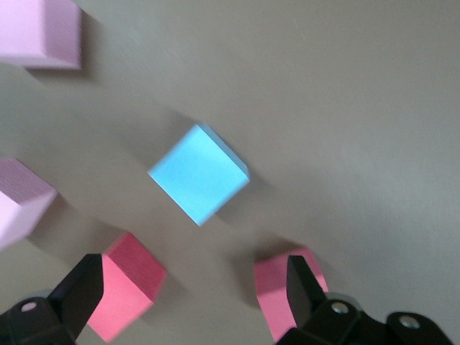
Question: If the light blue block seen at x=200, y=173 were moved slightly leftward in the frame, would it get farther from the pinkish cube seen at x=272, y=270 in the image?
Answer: yes

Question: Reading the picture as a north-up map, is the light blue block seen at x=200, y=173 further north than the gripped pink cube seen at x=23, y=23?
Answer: no

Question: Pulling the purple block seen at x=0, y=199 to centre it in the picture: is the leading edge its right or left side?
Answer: right

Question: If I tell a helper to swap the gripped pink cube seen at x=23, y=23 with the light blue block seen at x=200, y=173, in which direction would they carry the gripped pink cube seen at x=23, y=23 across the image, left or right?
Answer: right

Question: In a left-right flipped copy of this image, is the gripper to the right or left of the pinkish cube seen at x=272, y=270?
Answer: right

